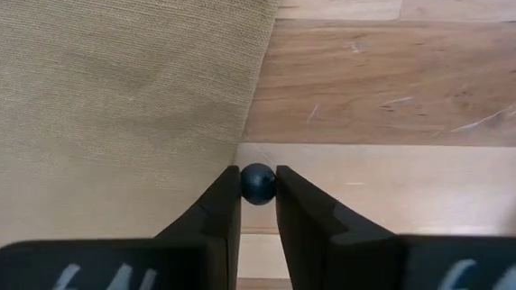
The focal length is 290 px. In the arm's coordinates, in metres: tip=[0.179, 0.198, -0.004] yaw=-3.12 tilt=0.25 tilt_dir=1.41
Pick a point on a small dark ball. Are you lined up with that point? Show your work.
Small dark ball: at (258, 176)
Where the gripper would land: (261, 178)
Offset right in the picture ≈ -0.002 m
Offset up in the picture ≈ 0.005 m
Picture right, in the arm's axes = (cos(yaw), sin(yaw)) = (cos(-3.12), sin(-3.12)) = (-1.000, -0.022)
Picture up, in the arm's axes = (-sin(yaw), cos(yaw)) = (0.022, -1.000)
Move = offset right × picture right + offset up × picture up = -0.002 × (-1.000, -0.022) + 0.005 × (0.022, -1.000) = (0.002, -0.005) m
Goal = tip + move = (0.179, 0.198) + (0.002, -0.005) = (0.181, 0.193) m
Length of the move = √(0.002² + (-0.005)²) = 0.005 m
Lined up (within 0.02 m)? 0.005 < 0.02, so yes
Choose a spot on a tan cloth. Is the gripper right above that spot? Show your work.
Tan cloth: at (102, 56)
Where the gripper would land: (261, 178)
Offset right in the picture ≈ -0.051 m
Offset up in the picture ≈ 0.044 m
Picture right, in the arm's axes = (cos(yaw), sin(yaw)) = (cos(-3.12), sin(-3.12)) = (-1.000, -0.022)
Picture up, in the arm's axes = (-sin(yaw), cos(yaw)) = (0.022, -1.000)
Move = offset right × picture right + offset up × picture up = -0.051 × (-1.000, -0.022) + 0.044 × (0.022, -1.000) = (0.052, -0.043) m
Goal = tip + move = (0.179, 0.198) + (0.052, -0.043) = (0.231, 0.155) m
Length of the move = √(0.052² + (-0.043)²) = 0.067 m
Lined up (within 0.02 m)? 0.067 ≥ 0.02, so no
